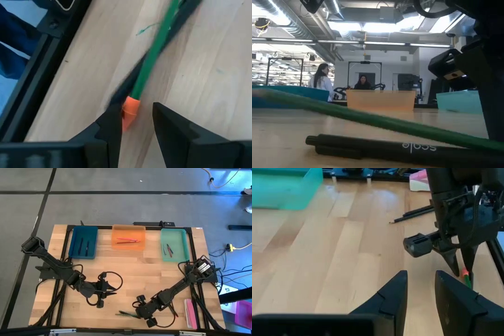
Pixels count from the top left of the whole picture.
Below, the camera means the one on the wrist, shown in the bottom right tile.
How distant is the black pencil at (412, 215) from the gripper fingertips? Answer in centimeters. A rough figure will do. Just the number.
37

